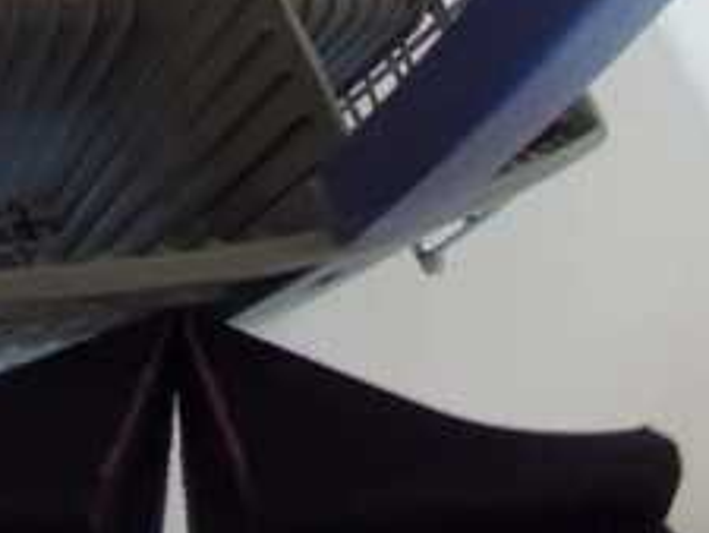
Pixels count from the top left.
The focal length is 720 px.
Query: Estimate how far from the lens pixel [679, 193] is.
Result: 45.0 cm, roughly.
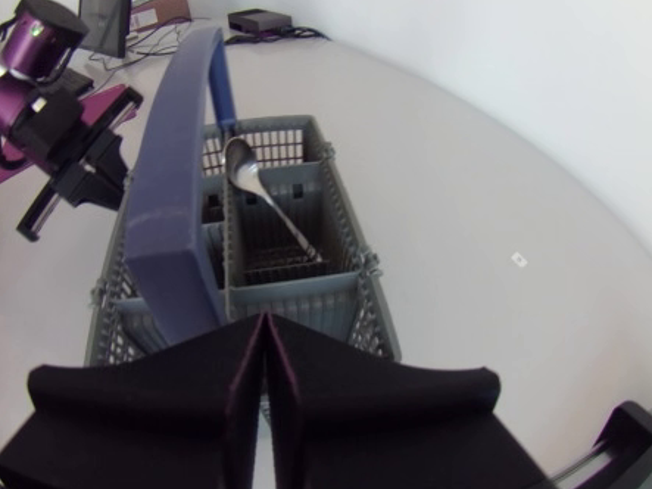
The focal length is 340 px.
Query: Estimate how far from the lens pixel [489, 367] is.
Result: 25.5 cm, roughly.
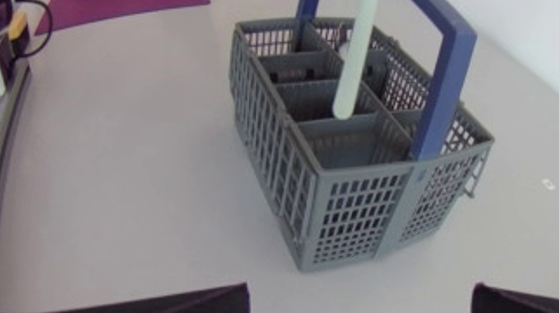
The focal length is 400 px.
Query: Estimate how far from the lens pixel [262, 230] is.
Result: 33.8 cm, roughly.
